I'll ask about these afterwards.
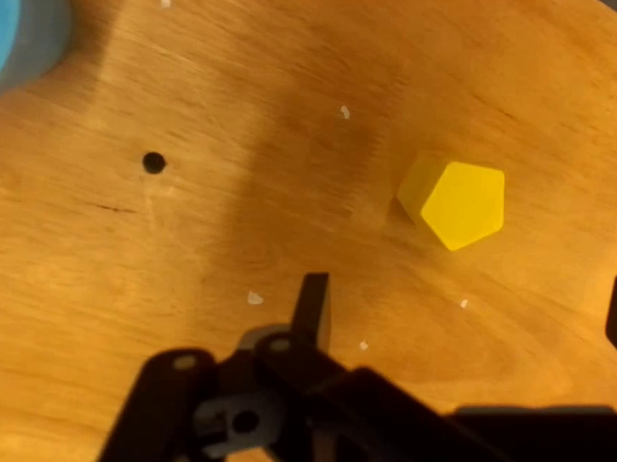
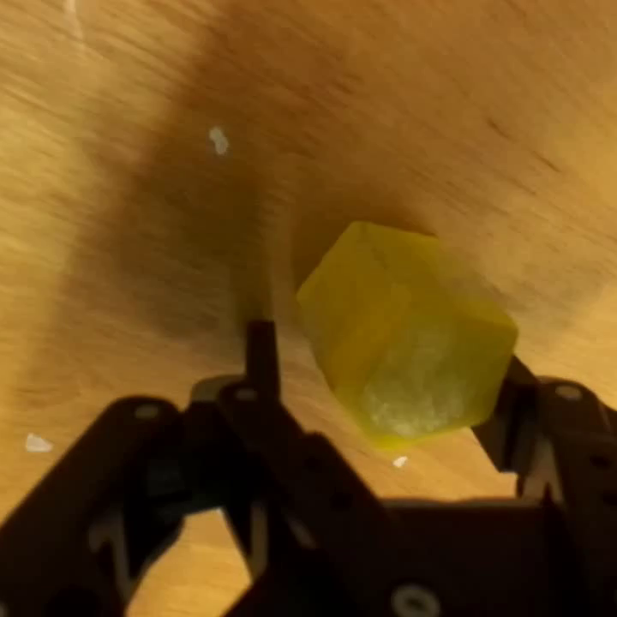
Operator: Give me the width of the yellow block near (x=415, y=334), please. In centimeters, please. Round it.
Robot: Close to 5 centimetres.
